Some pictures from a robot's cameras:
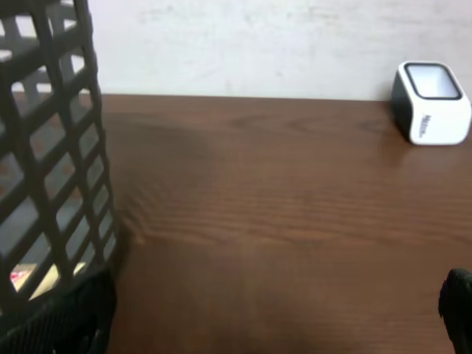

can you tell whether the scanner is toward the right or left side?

Right.

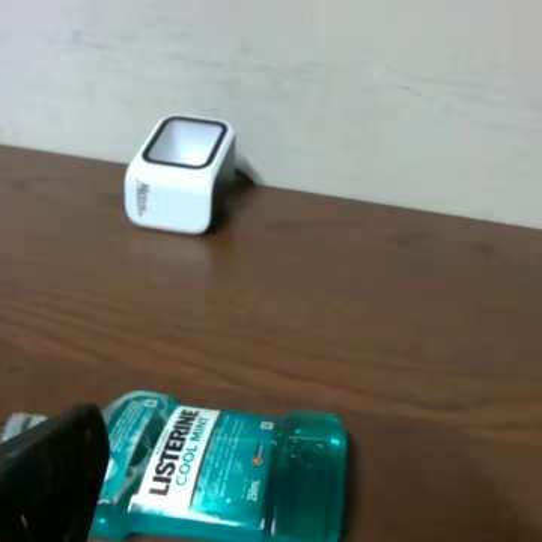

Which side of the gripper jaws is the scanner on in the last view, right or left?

Left.

